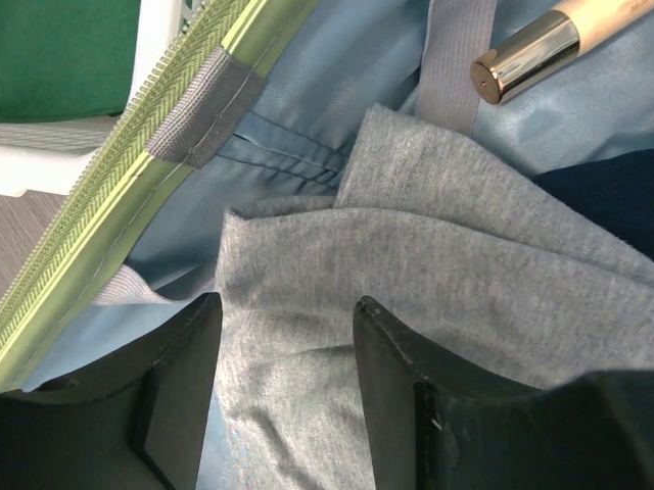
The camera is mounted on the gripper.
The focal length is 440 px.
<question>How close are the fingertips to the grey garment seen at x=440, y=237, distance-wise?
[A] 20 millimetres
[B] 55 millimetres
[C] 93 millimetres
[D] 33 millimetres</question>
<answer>[B]</answer>
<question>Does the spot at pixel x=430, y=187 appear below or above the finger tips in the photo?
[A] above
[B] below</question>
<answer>[A]</answer>
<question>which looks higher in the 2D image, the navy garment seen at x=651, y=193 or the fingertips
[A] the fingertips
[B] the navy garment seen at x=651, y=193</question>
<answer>[B]</answer>
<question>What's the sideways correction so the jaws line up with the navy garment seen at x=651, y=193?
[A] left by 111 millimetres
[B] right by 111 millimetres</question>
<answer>[B]</answer>
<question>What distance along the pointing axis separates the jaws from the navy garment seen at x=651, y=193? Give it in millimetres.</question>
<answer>15 millimetres</answer>
